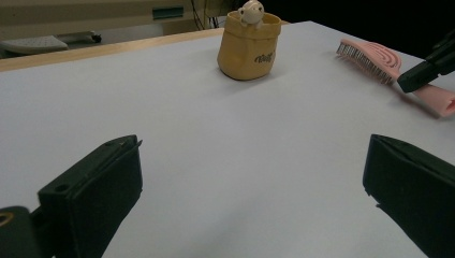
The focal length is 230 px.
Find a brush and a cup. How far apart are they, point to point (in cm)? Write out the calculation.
Brush: pixel (370, 58), depth ≈ 38.1 cm
Cup: pixel (248, 45), depth ≈ 29.9 cm
Gap in the image plane ≈ 21.0 cm
Depth gap = 38.1 - 29.9 = 8.2 cm
Straight-line distance = sqrt(gap in the image plane^2 + depth gap^2) = sqrt(21.0^2 + 8.2^2) = 22.5 cm
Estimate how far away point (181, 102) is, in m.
0.275
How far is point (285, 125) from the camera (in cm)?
26.2
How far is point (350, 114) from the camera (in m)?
0.294
